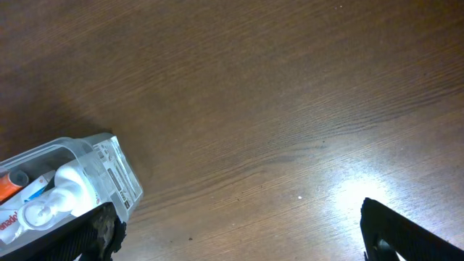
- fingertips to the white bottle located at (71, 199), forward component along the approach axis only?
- 11.9 cm
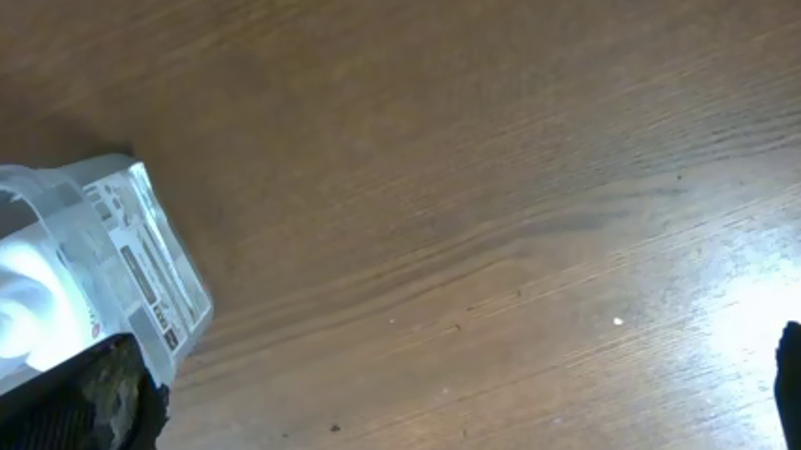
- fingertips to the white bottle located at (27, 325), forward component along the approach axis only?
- 11.9 cm
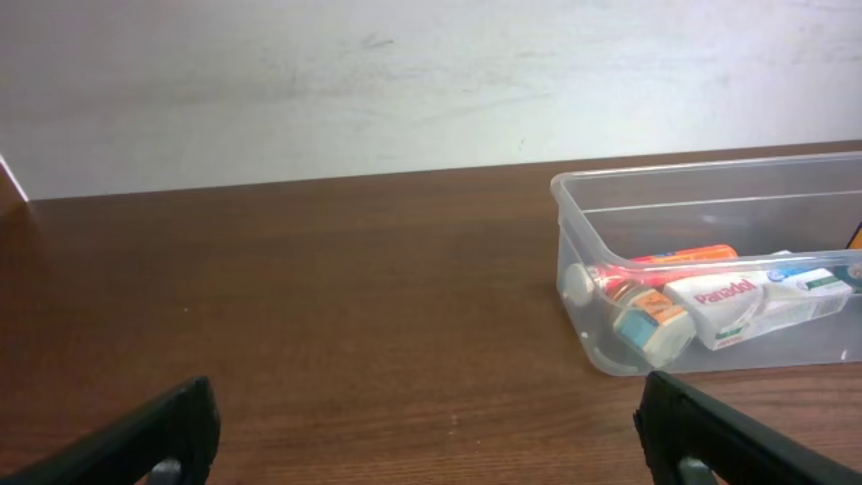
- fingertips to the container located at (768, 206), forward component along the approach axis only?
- 26.5 cm
